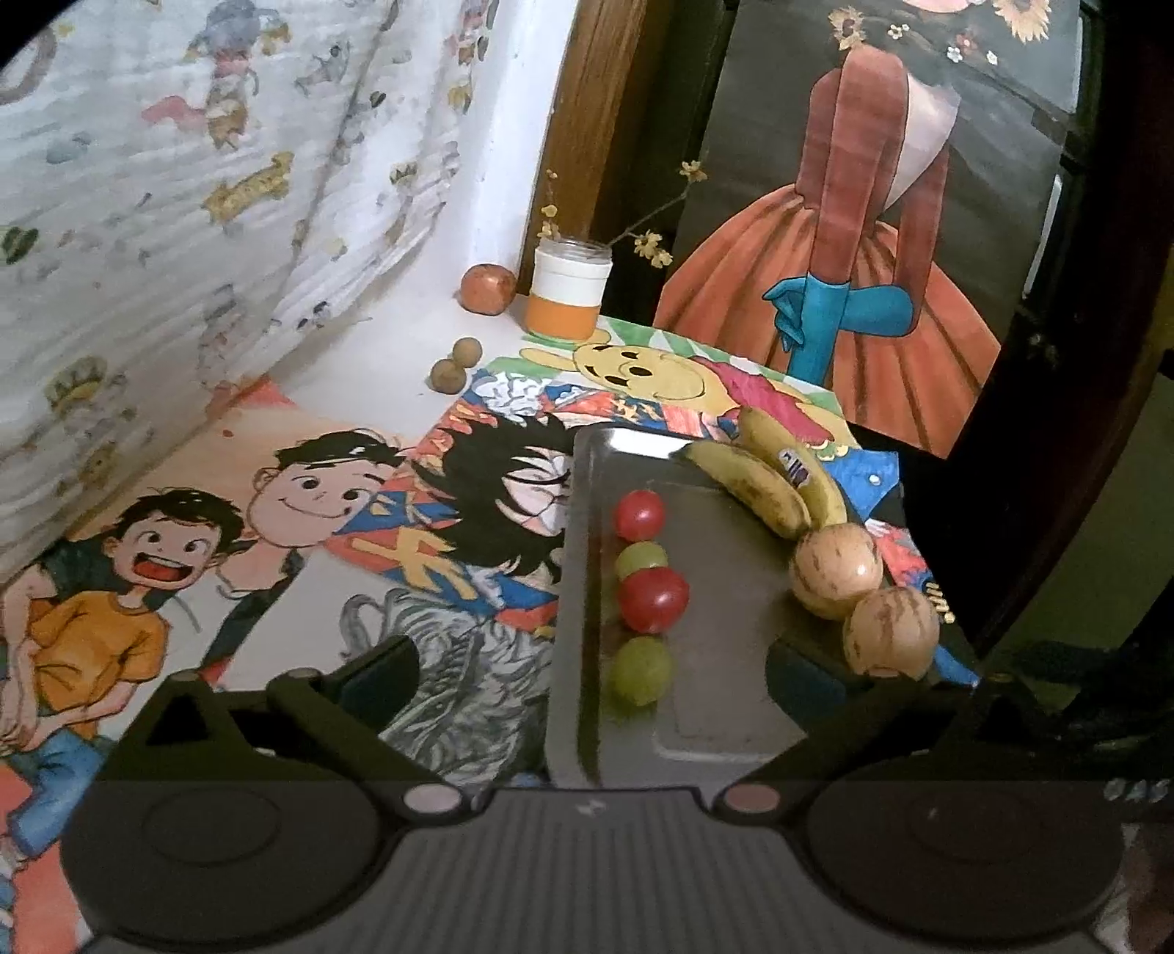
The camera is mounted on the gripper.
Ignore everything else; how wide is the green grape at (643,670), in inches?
around 1.0 inches
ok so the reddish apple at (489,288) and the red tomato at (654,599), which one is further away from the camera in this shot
the reddish apple
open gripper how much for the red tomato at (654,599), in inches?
around 1.3 inches
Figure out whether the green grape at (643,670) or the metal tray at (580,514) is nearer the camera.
the green grape
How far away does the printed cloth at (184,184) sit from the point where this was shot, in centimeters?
around 16.8 centimeters
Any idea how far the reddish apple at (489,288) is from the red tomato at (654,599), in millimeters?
around 461 millimeters
